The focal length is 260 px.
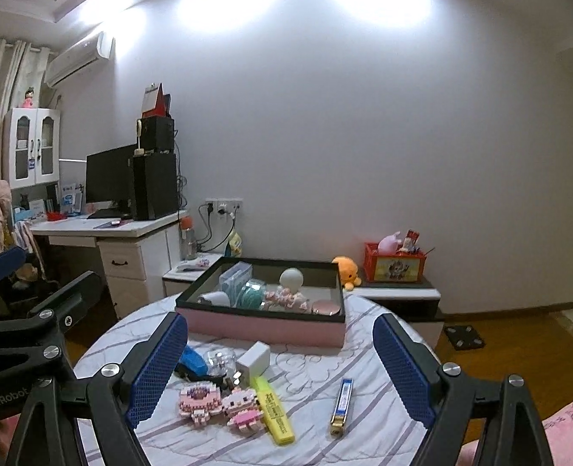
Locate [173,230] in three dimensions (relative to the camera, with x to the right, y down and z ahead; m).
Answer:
(-0.646, -0.018, 1.412)

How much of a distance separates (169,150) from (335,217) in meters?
1.047

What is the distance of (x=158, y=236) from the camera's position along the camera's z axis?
125.6 cm

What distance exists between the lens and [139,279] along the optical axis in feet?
3.704

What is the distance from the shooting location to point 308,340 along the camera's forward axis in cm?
37.6

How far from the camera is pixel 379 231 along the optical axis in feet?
4.840

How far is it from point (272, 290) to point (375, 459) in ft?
1.377

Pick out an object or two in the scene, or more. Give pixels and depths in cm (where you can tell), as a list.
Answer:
- orange plush (345, 271)
- monitor (114, 184): 143.1 cm
- red basket (394, 267): 129.7 cm
- gold-tipped nail clipper (342, 405): 24.0 cm
- yellow highlighter (275, 412): 24.0 cm
- white adapter (254, 359): 30.3 cm

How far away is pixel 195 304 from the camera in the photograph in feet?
1.286

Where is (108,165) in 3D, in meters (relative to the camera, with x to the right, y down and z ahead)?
(-1.177, -0.467, 1.413)

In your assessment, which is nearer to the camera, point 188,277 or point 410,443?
point 410,443

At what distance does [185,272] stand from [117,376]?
53.59 inches

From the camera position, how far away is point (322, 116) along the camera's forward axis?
137.1 centimetres

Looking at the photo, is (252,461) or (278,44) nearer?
(252,461)

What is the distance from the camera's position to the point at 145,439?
18.2cm

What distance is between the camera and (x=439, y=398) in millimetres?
59

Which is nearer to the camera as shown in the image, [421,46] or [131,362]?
[131,362]

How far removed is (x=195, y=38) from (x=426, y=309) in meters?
2.151
